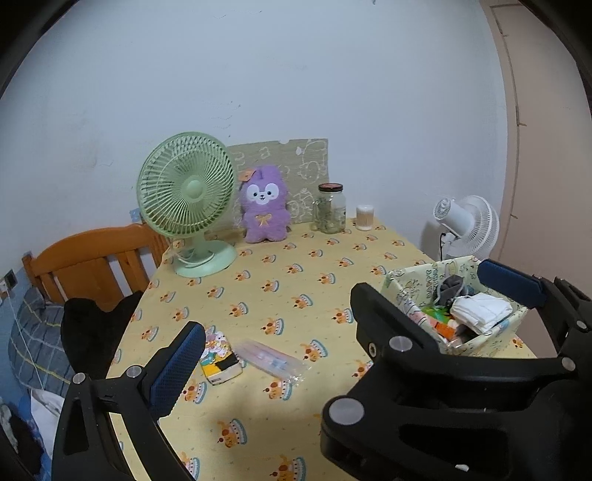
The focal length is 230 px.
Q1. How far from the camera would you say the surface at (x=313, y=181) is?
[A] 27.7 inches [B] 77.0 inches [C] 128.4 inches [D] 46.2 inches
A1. [A] 27.7 inches

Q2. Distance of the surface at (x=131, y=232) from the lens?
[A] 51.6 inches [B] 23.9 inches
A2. [B] 23.9 inches

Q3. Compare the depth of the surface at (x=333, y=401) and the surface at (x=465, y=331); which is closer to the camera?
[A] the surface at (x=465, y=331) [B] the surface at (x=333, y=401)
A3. [B] the surface at (x=333, y=401)

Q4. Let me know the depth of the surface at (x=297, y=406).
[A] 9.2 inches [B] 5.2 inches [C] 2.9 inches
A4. [A] 9.2 inches

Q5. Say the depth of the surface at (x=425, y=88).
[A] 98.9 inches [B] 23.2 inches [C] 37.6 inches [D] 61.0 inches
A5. [B] 23.2 inches

